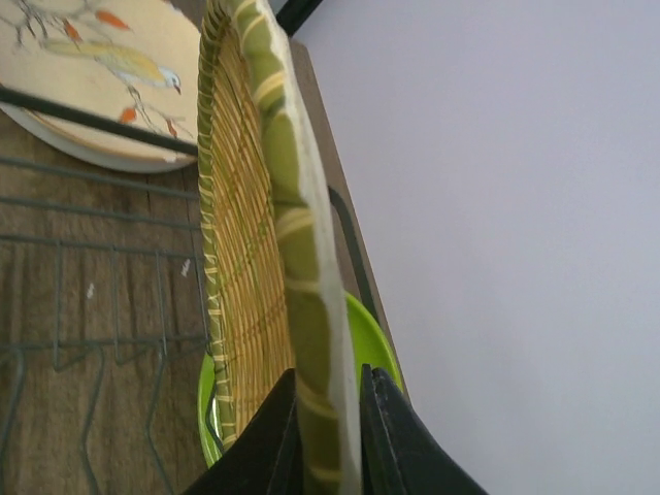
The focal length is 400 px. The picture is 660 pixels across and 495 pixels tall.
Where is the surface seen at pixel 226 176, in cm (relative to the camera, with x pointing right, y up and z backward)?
(-4.1, 2.9, -16.3)

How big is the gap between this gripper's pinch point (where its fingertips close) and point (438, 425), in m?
0.366

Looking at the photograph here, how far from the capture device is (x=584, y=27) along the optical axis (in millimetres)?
345

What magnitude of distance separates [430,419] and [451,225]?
20.4 centimetres

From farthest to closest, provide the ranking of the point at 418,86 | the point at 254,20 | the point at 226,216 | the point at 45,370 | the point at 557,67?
the point at 418,86, the point at 557,67, the point at 45,370, the point at 226,216, the point at 254,20

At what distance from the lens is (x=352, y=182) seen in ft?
1.726

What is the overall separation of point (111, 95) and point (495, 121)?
343 millimetres

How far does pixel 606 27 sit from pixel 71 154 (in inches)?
16.96

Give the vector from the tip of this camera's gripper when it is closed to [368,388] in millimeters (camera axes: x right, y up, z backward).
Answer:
(7, 6, 14)

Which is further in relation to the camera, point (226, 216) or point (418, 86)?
point (418, 86)

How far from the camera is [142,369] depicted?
26.1 cm

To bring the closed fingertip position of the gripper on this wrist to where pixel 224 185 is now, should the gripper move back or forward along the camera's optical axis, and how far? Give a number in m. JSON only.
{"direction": "forward", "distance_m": 0.072}

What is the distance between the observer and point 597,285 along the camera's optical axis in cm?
32.3

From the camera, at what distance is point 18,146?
26.6 cm

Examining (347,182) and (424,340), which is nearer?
(424,340)

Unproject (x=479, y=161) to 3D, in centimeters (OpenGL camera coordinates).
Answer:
(15.2, 8.7, -40.4)

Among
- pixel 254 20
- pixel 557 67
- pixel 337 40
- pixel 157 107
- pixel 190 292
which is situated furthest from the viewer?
pixel 337 40

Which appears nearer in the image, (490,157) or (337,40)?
(490,157)

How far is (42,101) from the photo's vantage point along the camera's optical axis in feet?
0.816

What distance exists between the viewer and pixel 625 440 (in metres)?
0.302

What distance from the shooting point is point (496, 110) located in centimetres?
39.5

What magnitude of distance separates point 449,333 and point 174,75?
36.0 centimetres

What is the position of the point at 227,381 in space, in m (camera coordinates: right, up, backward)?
(-0.043, -0.058, -0.173)

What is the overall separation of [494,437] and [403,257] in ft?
0.656

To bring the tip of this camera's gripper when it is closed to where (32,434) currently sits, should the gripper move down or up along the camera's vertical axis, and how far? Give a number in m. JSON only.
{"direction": "down", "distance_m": 0.064}

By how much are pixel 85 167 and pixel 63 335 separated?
0.125 m

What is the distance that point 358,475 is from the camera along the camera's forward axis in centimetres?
6.5
